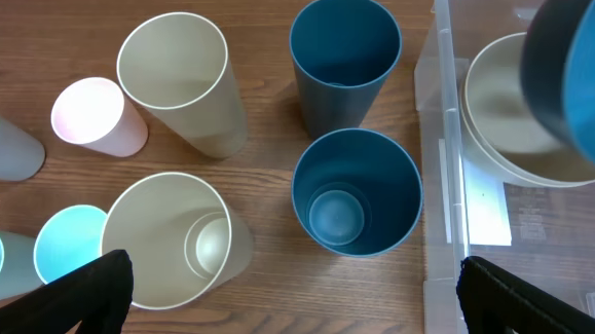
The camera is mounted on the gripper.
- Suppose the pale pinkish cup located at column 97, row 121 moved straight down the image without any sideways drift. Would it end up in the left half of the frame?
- Yes
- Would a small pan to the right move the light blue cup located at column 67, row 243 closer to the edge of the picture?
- Yes
